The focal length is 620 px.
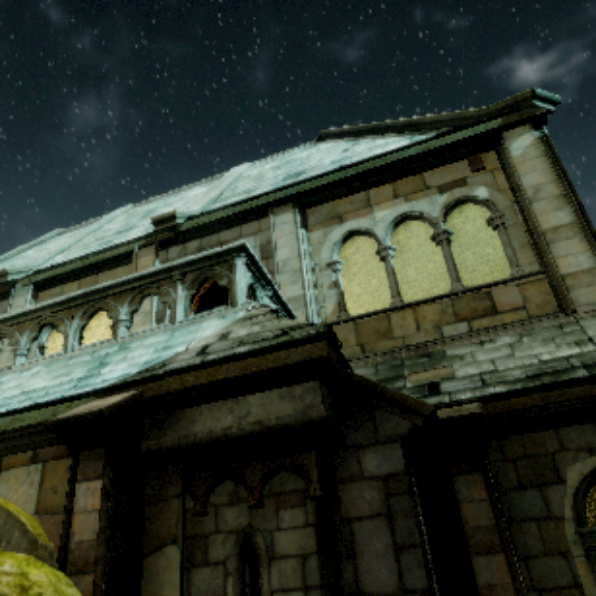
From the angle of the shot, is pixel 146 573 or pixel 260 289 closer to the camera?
pixel 146 573

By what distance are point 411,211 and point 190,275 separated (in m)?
4.40

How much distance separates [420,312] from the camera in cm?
1036

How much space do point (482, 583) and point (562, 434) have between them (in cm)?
194

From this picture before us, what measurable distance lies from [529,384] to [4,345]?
10.6 metres

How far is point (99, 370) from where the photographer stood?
311 inches

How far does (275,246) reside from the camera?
1185cm

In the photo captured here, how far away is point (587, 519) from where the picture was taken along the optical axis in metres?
7.33

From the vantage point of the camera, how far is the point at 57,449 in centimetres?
723

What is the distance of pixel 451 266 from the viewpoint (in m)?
10.6

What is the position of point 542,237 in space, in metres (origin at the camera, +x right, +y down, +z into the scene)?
(3.71, -0.97, 10.22)

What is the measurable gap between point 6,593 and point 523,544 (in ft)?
19.2

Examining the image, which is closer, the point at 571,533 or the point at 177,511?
the point at 177,511

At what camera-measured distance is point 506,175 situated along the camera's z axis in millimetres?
11156

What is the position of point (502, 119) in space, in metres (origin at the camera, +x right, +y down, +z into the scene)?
(3.51, -3.18, 11.45)

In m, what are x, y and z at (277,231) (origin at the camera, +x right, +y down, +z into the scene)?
(-0.46, -1.31, 12.06)

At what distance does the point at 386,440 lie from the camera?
6520 mm

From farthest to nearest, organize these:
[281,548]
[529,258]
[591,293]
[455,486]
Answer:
[529,258] → [591,293] → [455,486] → [281,548]

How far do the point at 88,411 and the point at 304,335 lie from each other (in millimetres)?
2338

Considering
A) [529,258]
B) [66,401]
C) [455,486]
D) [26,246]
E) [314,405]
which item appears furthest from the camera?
[26,246]

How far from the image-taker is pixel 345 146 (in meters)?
16.1

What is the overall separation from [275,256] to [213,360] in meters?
4.90

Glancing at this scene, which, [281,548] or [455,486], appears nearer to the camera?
[281,548]
